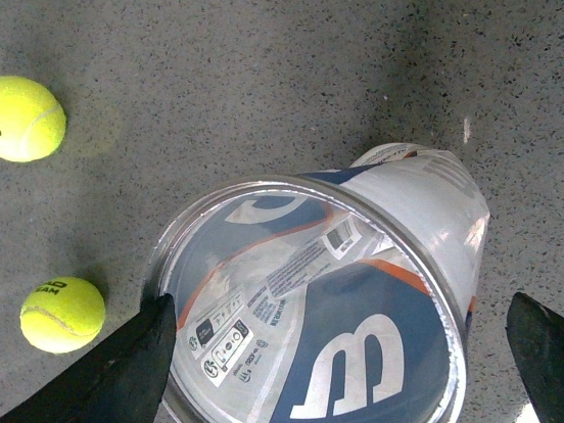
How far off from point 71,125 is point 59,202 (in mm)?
77

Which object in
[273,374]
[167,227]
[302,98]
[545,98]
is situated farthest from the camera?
[302,98]

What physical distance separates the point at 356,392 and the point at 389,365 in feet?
0.042

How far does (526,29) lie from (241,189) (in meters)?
0.228

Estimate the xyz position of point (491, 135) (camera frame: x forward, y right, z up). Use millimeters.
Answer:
(249, 131, 47)

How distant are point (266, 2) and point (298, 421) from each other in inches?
10.66

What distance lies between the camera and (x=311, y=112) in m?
0.290

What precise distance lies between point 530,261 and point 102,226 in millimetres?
353

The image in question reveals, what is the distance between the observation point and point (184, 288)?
11.7cm

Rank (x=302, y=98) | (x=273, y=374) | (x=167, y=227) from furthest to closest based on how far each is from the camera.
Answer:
1. (x=302, y=98)
2. (x=273, y=374)
3. (x=167, y=227)

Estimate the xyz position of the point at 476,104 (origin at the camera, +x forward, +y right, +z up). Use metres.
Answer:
(0.249, 0.121, 0.066)

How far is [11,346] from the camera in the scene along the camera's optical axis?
0.470m

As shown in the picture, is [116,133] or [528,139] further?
[116,133]

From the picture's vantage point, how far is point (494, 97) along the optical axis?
24.5 cm

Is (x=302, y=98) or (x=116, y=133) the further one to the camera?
(x=116, y=133)

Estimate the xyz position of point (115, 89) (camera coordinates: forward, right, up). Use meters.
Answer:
(0.354, -0.141, 0.104)

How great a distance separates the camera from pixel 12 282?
450 millimetres

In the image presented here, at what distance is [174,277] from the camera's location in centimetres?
11.3

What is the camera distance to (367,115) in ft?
0.905

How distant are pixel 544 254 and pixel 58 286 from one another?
1.266 ft

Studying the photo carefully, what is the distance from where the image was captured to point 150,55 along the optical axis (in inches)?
13.17

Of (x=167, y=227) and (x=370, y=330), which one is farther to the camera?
(x=370, y=330)

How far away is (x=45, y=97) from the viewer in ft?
1.147
